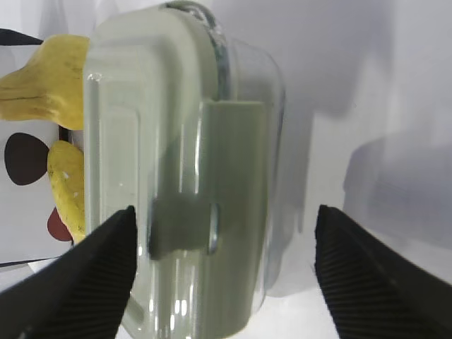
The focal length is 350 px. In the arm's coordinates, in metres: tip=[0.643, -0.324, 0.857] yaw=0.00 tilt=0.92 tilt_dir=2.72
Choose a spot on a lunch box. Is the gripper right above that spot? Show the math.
Lunch box: at (183, 176)
Spot straight below the gripper: (224, 229)
Error right in the image ≈ -0.003 m
Error up in the image ≈ 0.020 m
Image right, in the arm's axes = (cos(yaw), sin(yaw)) = (cos(0.00), sin(0.00)) = (1.000, 0.000)
Image up, in the arm's axes = (-sin(yaw), cos(yaw)) = (0.000, 1.000)
Move = error right * image right + error up * image up = -0.003 * (1.000, 0.000) + 0.020 * (0.000, 1.000) = (-0.003, 0.020) m
New position = tip + move = (0.643, -0.324) + (-0.003, 0.020) = (0.640, -0.304) m
Length of the move = sqrt((-0.003)^2 + 0.020^2) = 0.02022 m
Lined up (within 0.02 m)? 0.02022 >= 0.02, so no
